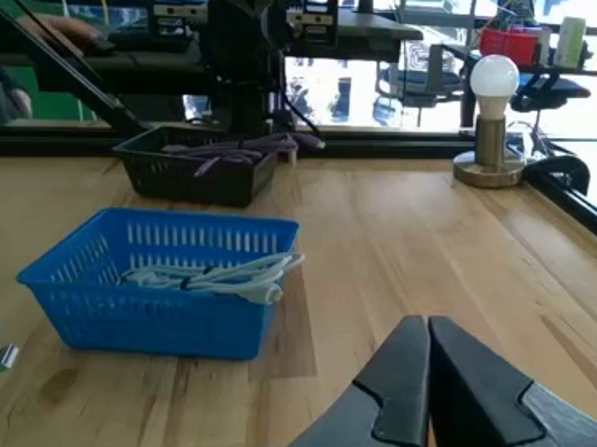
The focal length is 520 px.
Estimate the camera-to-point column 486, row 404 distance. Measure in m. around 0.063 m
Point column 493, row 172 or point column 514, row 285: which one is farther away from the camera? point column 493, row 172
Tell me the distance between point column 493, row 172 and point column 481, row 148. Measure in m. around 0.038 m
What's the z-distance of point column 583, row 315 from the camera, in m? around 0.389 m
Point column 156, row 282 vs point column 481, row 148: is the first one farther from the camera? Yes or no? no
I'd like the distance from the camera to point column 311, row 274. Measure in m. around 0.453 m
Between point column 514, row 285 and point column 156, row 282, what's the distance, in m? around 0.292 m
